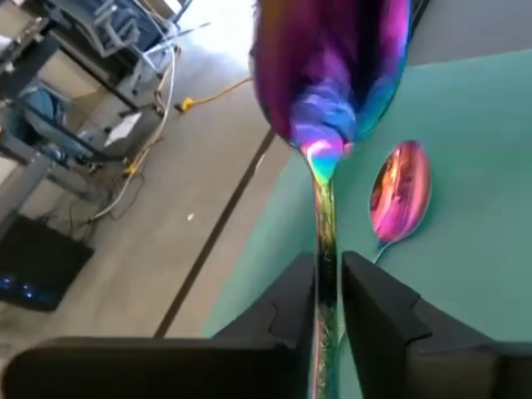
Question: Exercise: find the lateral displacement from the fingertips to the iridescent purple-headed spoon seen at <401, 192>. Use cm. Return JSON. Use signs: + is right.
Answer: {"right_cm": 5.7}

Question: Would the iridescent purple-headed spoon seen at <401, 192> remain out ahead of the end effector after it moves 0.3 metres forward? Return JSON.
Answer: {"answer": false}

